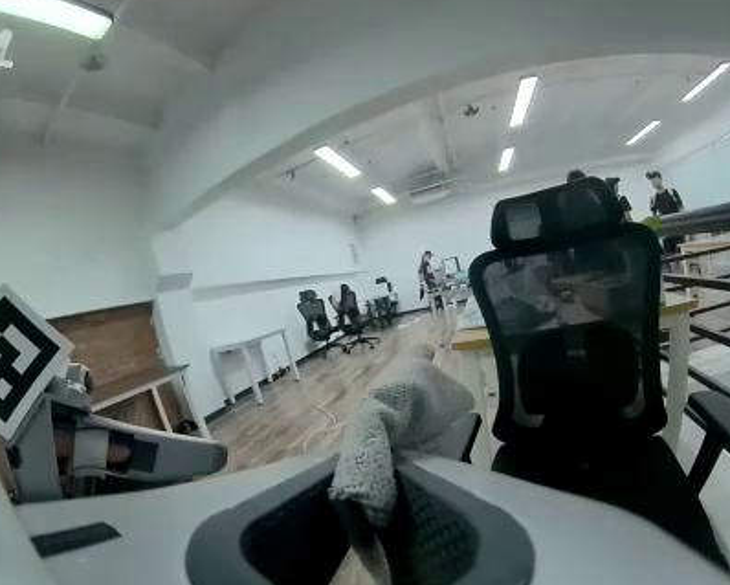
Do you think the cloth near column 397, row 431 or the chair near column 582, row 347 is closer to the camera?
The cloth.

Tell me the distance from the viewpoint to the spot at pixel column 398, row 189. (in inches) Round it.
230 in.

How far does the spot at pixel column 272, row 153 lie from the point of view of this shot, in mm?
1898 mm.

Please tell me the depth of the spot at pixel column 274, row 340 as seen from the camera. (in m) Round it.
3.98 m.

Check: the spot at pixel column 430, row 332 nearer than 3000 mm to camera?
No.

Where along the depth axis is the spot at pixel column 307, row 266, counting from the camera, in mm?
4924 mm.

